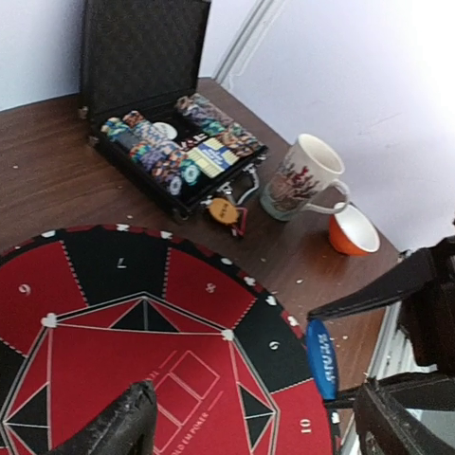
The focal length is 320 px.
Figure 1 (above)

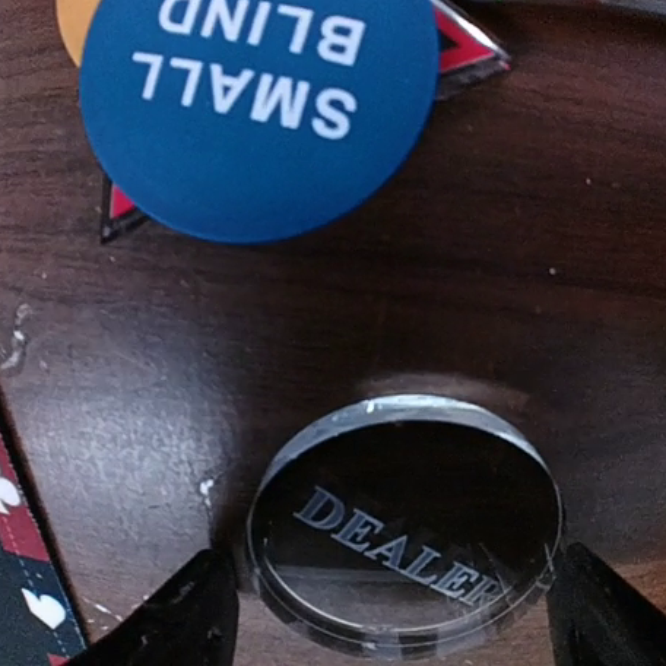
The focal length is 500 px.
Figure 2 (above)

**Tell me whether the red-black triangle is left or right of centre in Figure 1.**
left

